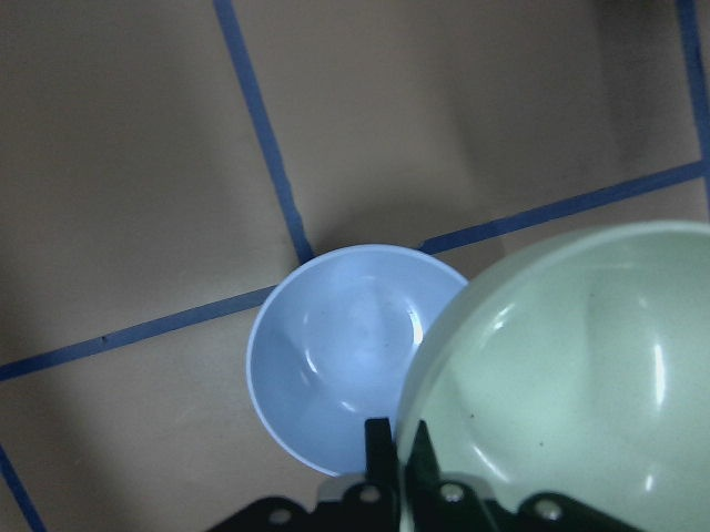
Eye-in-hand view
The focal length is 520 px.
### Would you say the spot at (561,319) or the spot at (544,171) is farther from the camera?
The spot at (544,171)

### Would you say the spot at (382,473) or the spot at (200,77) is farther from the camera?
The spot at (200,77)

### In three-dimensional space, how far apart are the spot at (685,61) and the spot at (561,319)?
20.4 cm

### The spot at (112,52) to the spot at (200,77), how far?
4.9 cm

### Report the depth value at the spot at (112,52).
28.3 cm

